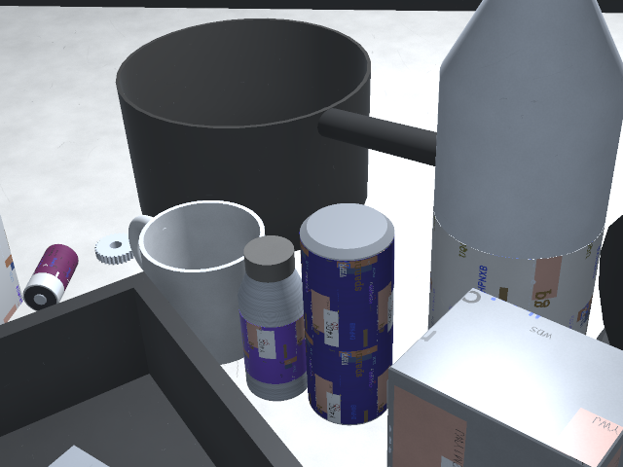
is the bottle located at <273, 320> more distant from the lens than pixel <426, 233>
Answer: no
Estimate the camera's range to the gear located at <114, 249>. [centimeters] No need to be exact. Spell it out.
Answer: seventy-three centimetres
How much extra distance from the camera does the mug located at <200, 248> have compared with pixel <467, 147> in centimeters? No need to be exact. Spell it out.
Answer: twenty-three centimetres
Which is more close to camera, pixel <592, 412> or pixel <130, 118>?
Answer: pixel <592, 412>
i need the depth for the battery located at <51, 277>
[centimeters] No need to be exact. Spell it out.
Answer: sixty-eight centimetres
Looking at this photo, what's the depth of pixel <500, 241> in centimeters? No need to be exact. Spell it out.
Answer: forty-six centimetres
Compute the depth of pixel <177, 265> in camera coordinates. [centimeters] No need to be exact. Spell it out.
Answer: sixty-seven centimetres
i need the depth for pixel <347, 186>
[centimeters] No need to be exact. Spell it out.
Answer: seventy-four centimetres
